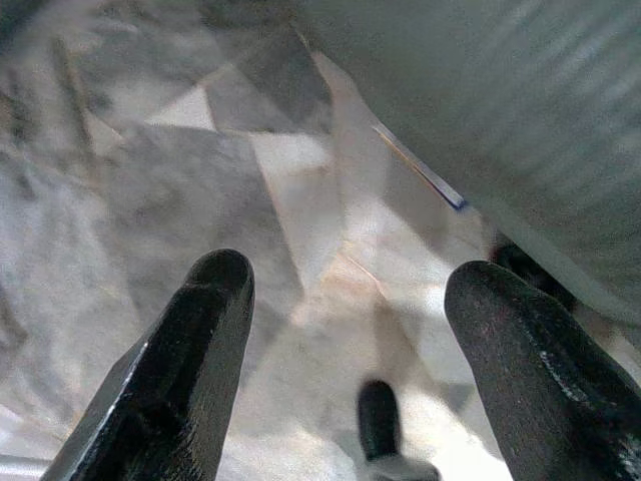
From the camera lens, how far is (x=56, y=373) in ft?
2.44

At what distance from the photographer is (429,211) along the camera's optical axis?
0.71 m

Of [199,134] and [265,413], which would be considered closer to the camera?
[265,413]

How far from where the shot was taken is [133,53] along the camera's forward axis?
858 mm

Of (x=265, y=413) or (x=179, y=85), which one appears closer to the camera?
(x=265, y=413)

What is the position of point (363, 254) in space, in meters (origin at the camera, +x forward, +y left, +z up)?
(0.704, -0.069, -0.029)

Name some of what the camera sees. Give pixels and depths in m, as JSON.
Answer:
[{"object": "floor", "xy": [150, 190], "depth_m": 0.787}]

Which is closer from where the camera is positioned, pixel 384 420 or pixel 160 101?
pixel 384 420

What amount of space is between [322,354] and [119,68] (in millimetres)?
716

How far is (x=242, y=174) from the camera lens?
0.76m

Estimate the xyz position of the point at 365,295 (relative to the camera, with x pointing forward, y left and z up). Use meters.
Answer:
(0.690, -0.072, -0.098)

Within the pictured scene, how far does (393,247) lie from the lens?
2.299 ft

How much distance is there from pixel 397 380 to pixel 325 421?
135 mm

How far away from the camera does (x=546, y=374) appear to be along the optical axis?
0.210 ft

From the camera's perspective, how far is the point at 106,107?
33.26 inches

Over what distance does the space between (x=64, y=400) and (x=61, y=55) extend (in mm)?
705

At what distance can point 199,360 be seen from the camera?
0.06 m

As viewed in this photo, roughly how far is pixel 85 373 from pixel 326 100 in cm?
66.7
